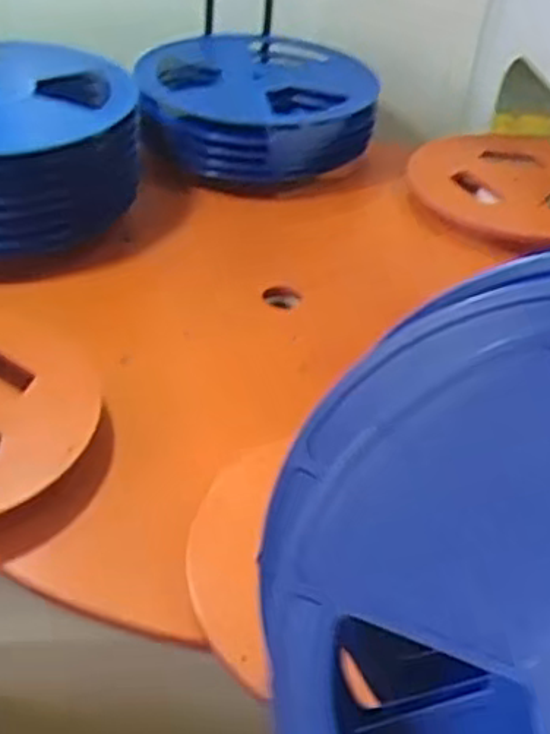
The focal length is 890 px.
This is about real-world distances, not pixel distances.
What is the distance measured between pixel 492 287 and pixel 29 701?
0.586 m

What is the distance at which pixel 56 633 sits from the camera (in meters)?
0.708

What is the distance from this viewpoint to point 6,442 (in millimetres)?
697

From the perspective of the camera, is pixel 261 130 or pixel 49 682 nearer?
pixel 49 682

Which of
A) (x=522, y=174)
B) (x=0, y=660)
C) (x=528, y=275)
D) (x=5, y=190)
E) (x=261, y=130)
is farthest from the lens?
(x=522, y=174)

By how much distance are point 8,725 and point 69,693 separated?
0.219 feet

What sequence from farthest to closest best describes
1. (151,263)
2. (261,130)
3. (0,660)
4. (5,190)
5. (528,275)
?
1. (261,130)
2. (151,263)
3. (5,190)
4. (0,660)
5. (528,275)

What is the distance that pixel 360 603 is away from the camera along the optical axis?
38.1 cm

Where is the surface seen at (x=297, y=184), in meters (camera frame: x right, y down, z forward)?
(0.027, -0.219, 1.069)

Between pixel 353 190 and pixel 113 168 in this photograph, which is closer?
pixel 113 168

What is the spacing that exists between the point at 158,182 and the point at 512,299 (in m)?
0.697

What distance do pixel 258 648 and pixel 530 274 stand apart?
0.310 m

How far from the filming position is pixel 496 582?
36.5cm

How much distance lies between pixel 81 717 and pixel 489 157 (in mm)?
809

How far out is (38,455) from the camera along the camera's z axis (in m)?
0.698

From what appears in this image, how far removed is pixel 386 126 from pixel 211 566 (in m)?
1.047

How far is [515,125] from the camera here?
7.903ft

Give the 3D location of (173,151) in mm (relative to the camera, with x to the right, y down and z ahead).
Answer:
(-116, -247, 1008)

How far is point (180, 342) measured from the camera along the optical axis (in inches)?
34.15

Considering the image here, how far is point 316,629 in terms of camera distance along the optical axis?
390 mm

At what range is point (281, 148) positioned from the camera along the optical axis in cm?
102.6

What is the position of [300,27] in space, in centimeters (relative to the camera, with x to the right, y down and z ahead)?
(4.8, -65.1, 170.3)

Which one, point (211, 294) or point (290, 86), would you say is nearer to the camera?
point (211, 294)
